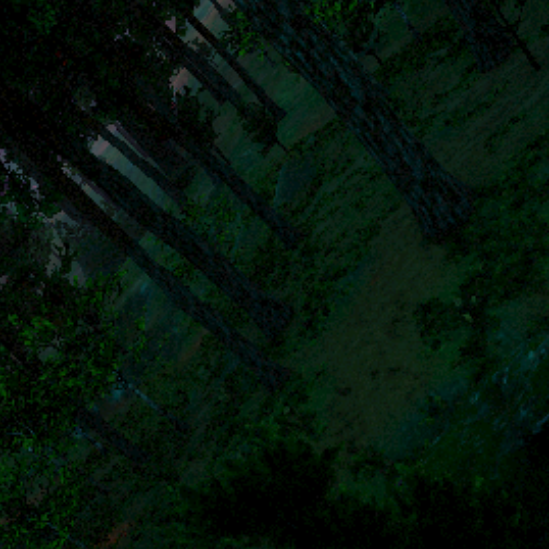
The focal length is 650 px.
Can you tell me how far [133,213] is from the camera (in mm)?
21330

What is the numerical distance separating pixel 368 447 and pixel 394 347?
9.27 feet

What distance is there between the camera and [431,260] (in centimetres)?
1811

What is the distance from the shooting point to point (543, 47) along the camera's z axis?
22999 mm

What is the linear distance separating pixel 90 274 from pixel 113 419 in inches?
1159

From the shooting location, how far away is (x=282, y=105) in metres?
49.6

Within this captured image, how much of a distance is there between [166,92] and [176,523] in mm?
32407

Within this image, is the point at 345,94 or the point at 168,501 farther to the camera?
the point at 168,501

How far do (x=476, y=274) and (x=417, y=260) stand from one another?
2721 mm

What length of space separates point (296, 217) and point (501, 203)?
1539 cm

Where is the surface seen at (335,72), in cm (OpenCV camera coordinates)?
(138, -452, 1693)

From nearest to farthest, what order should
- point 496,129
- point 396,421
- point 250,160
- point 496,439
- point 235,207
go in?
point 496,439 < point 396,421 < point 496,129 < point 235,207 < point 250,160

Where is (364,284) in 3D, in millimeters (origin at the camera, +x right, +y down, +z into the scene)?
(2628, 451, 19964)

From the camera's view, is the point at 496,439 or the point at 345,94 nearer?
the point at 496,439

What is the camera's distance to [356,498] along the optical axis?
6690mm

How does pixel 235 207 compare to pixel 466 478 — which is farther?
pixel 235 207

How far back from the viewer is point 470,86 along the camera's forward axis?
25.3m

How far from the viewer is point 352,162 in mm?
29395

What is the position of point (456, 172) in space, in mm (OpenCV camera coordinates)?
(5223, -2724, 20435)

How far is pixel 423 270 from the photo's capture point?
18072 mm

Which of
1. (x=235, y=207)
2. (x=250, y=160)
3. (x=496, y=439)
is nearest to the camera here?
(x=496, y=439)

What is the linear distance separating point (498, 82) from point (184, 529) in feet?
57.7

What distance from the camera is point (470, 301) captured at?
47.6ft
